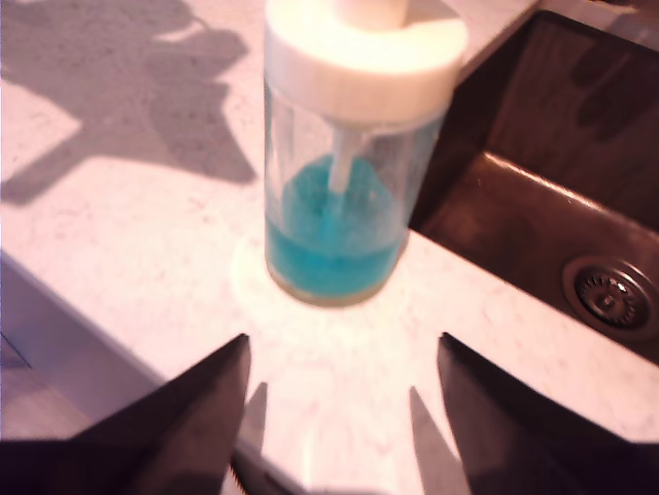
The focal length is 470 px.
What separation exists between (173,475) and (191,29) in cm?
34.8

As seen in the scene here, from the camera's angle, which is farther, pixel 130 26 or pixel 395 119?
pixel 130 26

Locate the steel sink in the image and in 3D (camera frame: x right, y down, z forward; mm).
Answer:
[556,206], at (280, -52, 598)

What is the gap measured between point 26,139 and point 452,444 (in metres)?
0.262

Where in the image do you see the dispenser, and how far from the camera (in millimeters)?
(350, 206), 162 millimeters

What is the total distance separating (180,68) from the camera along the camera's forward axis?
31.8 cm

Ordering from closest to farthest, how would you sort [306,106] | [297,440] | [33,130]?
[306,106], [297,440], [33,130]

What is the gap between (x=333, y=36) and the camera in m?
0.122

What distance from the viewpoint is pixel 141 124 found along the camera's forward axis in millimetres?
276

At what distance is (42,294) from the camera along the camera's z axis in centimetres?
20.5

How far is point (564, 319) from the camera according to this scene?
0.222 metres

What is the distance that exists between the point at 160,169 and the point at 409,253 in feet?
0.460

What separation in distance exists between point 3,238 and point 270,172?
0.448 ft

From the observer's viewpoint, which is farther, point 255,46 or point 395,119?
point 255,46

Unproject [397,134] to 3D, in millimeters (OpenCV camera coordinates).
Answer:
(19, -34, 140)

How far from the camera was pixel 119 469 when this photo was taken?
6.7 cm

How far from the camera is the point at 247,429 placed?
0.172m

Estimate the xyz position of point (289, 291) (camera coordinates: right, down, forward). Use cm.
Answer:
(-2.0, 2.0, 20.9)

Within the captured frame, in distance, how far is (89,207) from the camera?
23.0cm
